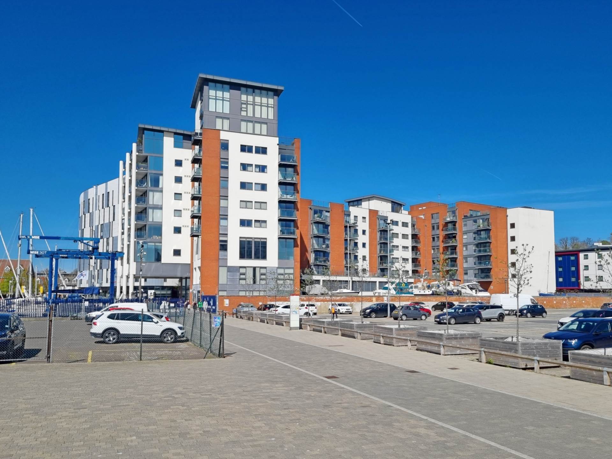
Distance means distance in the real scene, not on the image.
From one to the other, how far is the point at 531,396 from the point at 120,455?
9.58m

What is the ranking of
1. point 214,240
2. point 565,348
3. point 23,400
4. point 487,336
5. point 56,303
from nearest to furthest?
point 23,400 < point 565,348 < point 487,336 < point 56,303 < point 214,240

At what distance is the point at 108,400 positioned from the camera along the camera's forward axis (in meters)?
11.7

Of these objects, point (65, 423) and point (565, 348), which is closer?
point (65, 423)

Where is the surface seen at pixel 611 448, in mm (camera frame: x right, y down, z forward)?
(4797, 3441, 8438)

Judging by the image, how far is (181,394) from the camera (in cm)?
1259

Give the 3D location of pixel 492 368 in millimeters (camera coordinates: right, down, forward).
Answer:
(6100, 4545, 17594)

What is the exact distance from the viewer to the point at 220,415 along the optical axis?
10.4 m

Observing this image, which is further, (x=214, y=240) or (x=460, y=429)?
(x=214, y=240)

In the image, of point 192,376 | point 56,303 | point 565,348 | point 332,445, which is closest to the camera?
point 332,445

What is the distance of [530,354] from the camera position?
58.1 feet

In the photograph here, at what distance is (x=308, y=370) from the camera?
16.8 m

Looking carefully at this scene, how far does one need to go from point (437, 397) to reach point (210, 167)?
62597 mm

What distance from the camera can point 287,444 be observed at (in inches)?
333

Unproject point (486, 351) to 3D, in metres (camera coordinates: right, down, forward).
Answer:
(6.33, 4.26, 18.83)

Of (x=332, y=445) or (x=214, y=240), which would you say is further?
(x=214, y=240)

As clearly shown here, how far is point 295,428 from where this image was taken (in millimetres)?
9469

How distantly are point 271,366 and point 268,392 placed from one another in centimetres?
489

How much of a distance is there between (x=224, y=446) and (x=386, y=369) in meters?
9.89

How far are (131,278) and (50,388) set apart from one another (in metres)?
69.0

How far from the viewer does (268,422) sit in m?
9.91

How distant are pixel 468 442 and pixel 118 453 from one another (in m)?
5.47

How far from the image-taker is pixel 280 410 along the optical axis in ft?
35.8
